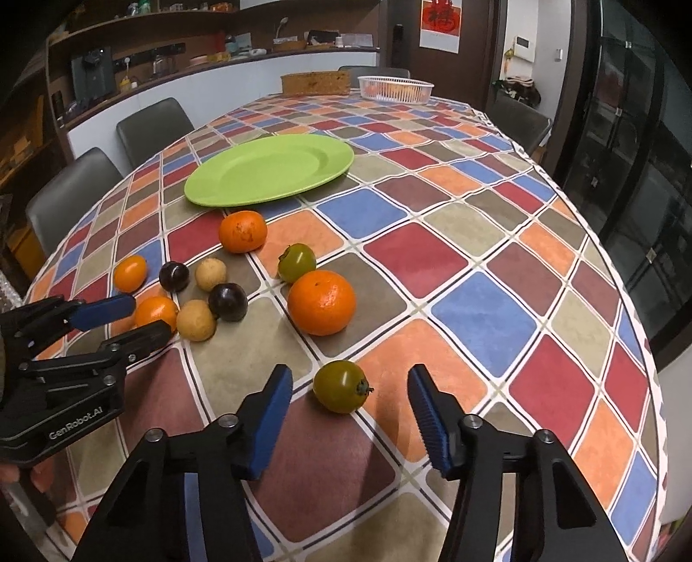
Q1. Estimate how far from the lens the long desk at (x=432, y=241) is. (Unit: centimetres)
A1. 22.2

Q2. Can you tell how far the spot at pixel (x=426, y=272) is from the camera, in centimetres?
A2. 19.8

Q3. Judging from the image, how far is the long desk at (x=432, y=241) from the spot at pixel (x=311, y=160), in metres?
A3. 0.204

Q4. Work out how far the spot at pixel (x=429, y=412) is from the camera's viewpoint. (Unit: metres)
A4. 0.085

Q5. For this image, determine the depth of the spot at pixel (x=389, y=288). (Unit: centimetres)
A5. 18.8

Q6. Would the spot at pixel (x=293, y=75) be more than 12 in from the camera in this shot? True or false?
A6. True

